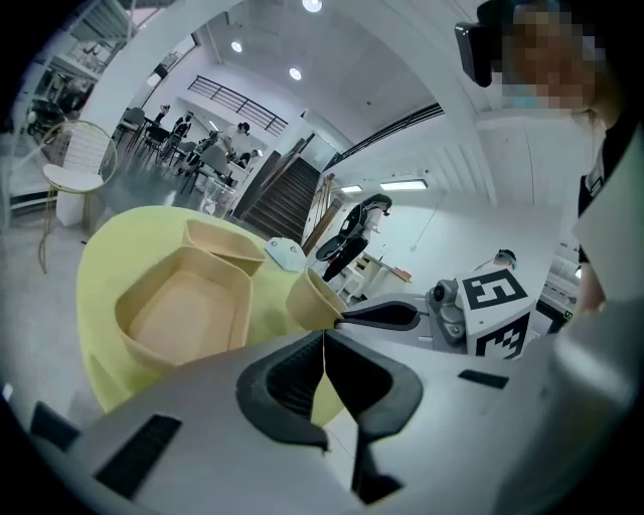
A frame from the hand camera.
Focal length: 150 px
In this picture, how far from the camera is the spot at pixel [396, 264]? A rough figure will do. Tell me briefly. The spot at pixel [396, 264] sits about 2.5 metres away.
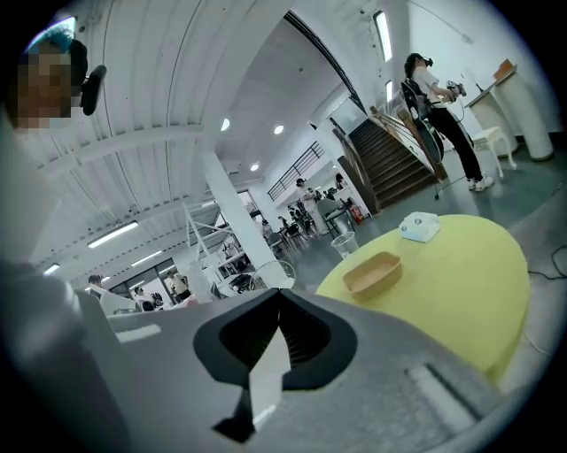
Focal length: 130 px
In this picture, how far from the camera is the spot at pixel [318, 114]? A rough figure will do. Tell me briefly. The spot at pixel [318, 114] sits about 5.6 metres away.
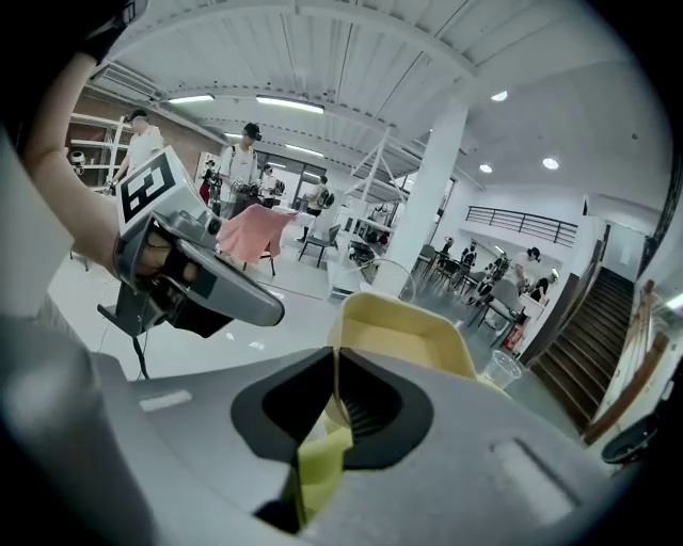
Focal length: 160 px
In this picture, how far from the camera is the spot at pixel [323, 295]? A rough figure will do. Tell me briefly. The spot at pixel [323, 295] sits about 2.0 metres away.
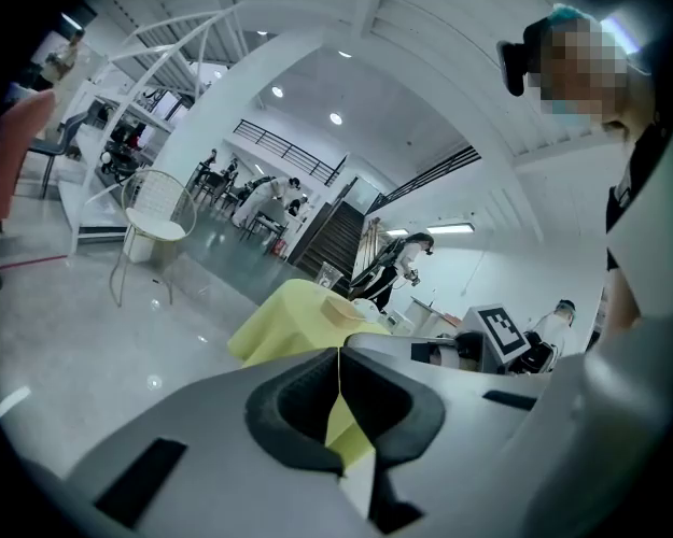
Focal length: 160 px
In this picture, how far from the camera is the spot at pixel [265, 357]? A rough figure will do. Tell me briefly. The spot at pixel [265, 357] sits about 0.3 metres away.
